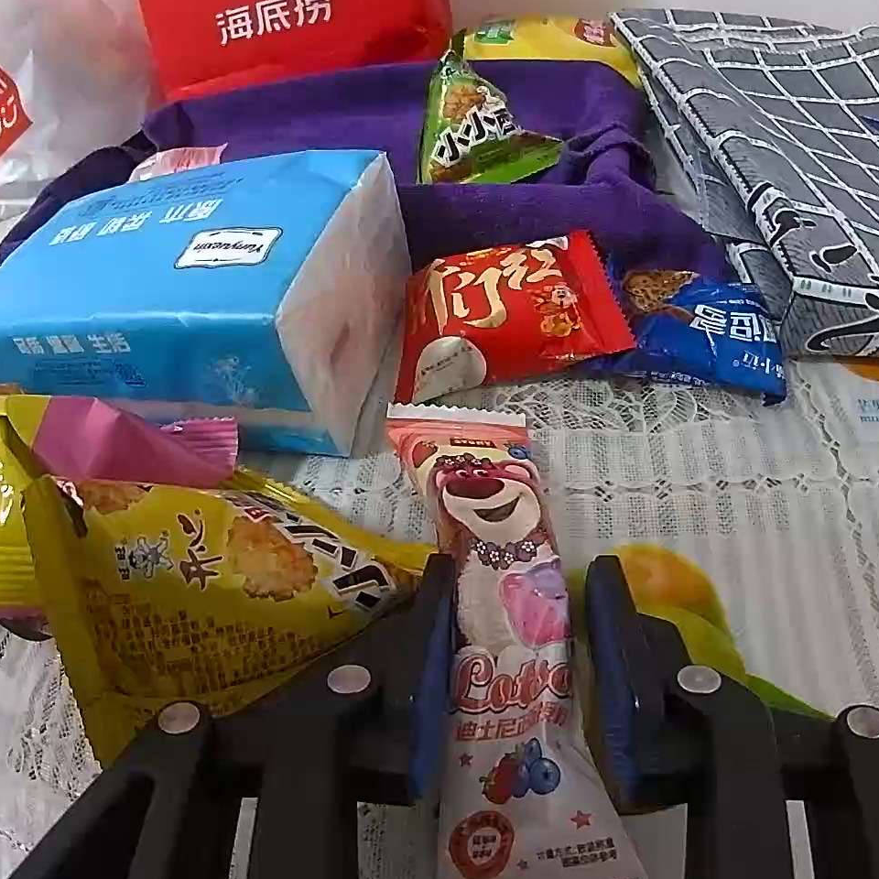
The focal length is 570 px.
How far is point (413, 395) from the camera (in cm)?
15.8
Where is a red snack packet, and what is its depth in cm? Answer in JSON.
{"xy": [503, 312], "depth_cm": 15.2}
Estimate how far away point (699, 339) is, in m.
0.157
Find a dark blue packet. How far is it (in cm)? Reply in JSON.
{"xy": [696, 330], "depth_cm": 15.8}
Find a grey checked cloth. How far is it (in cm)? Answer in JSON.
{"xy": [783, 118], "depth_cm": 26.1}
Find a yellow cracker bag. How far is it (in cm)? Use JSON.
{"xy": [172, 593], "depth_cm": 7.5}
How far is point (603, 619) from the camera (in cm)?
9.6
